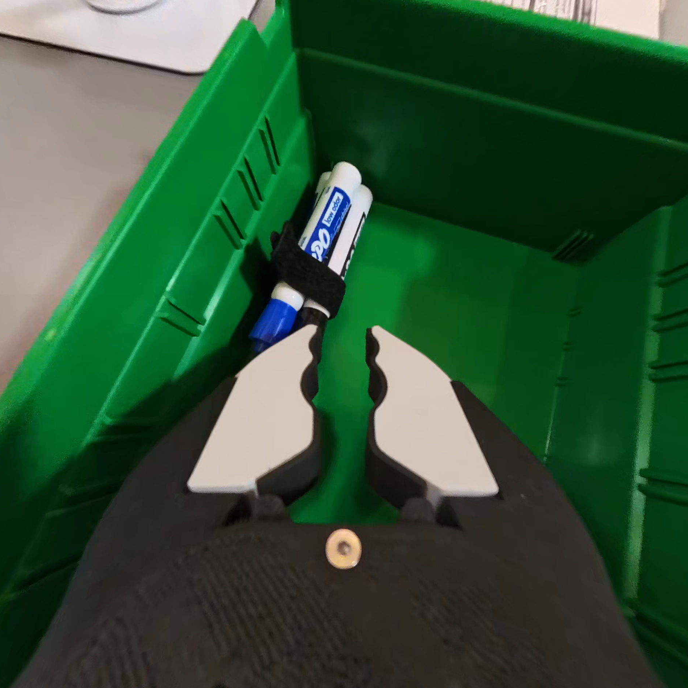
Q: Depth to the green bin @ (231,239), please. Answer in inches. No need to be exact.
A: Maybe 5 inches.
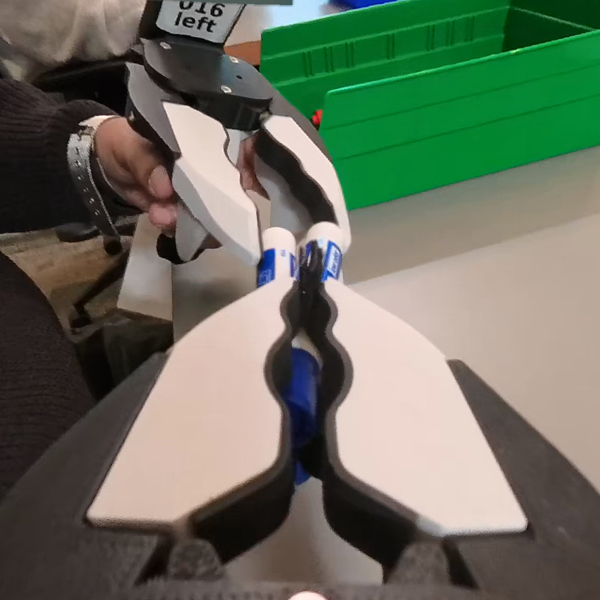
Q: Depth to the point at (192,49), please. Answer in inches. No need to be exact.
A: Maybe 10 inches.
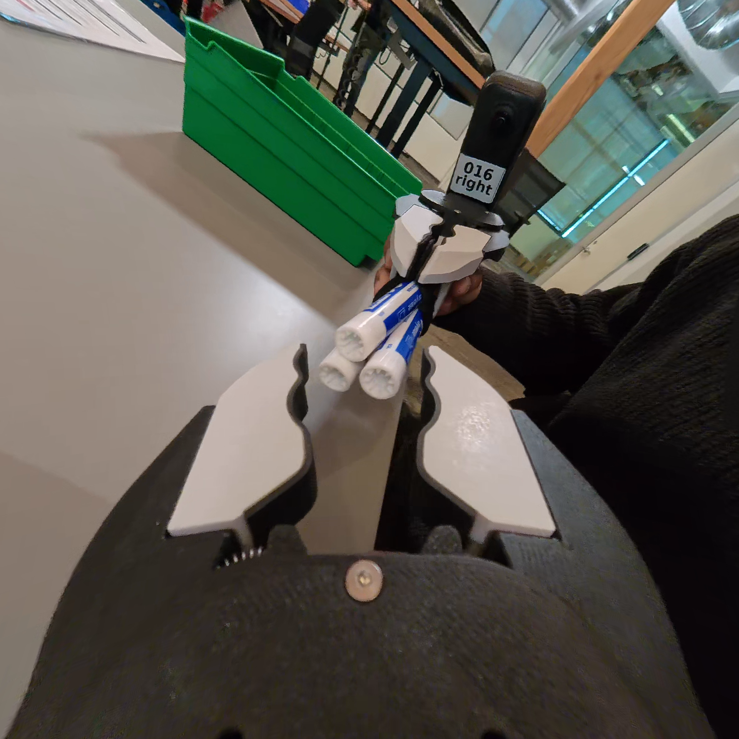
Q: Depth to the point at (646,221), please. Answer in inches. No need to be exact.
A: Maybe 112 inches.
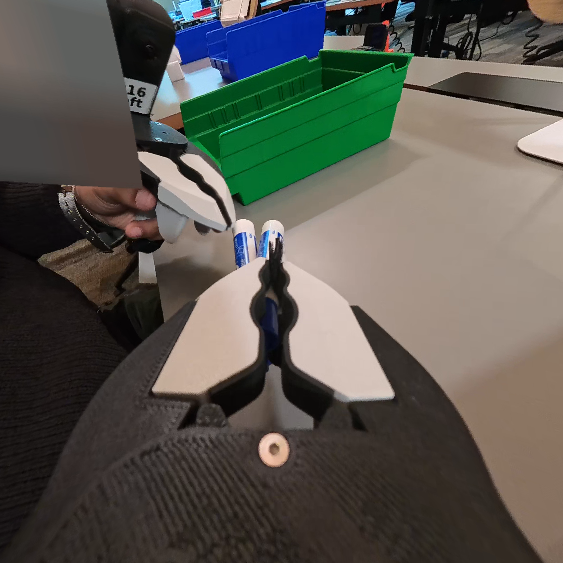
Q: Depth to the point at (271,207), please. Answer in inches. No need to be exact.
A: Maybe 14 inches.
